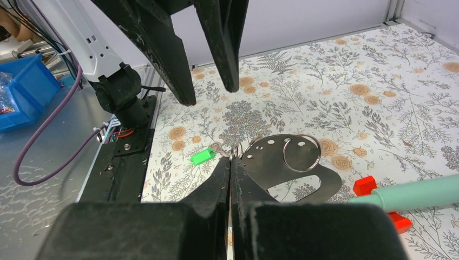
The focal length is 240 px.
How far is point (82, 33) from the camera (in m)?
0.388
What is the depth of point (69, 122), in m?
0.630
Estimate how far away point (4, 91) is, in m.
0.625
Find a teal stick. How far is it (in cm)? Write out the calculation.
Location: (432, 192)
Endpoints: (403, 184), (407, 209)
Apparent size = √((407 − 403)² + (209 − 184)²) = 25 px
Real size ≈ 3.1 cm
Distance = focal length × real size / apparent size = 240 × 3.1 / 25 = 29.8 cm
